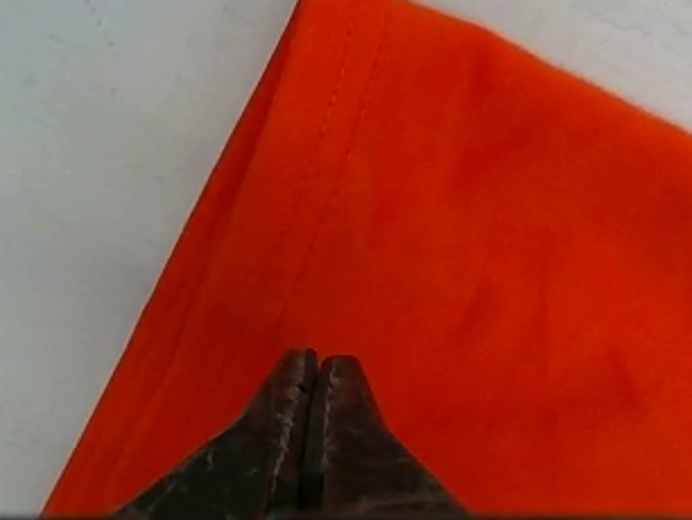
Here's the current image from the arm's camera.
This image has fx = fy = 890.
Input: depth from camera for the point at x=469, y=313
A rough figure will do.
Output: 19 centimetres
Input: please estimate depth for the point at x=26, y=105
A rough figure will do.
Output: 21 centimetres
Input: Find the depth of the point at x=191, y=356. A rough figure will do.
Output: 19 centimetres
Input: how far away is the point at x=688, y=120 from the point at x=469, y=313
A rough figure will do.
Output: 6 centimetres
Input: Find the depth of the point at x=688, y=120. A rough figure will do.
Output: 19 centimetres
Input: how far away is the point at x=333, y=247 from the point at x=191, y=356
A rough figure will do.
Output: 4 centimetres
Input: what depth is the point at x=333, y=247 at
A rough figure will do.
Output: 19 centimetres
